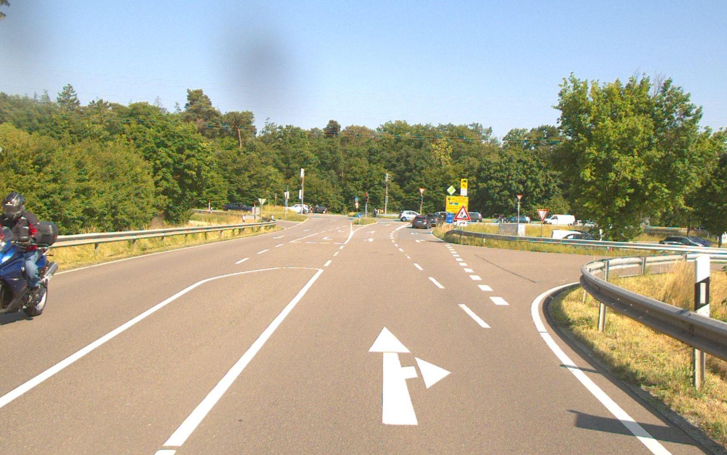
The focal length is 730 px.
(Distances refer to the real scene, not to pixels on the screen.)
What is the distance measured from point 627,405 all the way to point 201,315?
687 centimetres

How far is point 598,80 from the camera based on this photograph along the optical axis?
4140 centimetres

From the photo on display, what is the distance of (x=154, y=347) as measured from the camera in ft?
28.3

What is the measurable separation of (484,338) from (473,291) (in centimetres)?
663

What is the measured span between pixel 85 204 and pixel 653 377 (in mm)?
43676

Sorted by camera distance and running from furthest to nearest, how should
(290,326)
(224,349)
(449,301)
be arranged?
1. (449,301)
2. (290,326)
3. (224,349)

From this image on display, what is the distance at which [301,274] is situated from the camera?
19.6 meters

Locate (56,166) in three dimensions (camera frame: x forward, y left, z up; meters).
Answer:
(41.95, 17.31, 3.29)

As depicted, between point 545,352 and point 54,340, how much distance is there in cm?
584

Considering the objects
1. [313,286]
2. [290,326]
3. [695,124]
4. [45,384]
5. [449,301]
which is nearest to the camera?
[45,384]

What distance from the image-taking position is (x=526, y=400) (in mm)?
6304

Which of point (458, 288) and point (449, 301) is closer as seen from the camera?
point (449, 301)

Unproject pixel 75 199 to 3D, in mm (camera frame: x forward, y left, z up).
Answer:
(45774, 17749, 1661)

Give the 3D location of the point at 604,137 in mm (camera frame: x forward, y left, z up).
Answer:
(38743, -12930, 4612)

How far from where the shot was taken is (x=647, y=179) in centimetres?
3974

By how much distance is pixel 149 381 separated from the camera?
22.3ft

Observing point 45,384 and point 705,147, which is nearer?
point 45,384

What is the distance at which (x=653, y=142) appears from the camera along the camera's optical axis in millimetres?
41599

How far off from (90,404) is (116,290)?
901 cm

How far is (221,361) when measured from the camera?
25.5 ft

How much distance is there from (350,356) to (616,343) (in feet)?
11.7

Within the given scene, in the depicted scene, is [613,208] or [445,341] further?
[613,208]

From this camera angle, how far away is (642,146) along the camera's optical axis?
40595mm
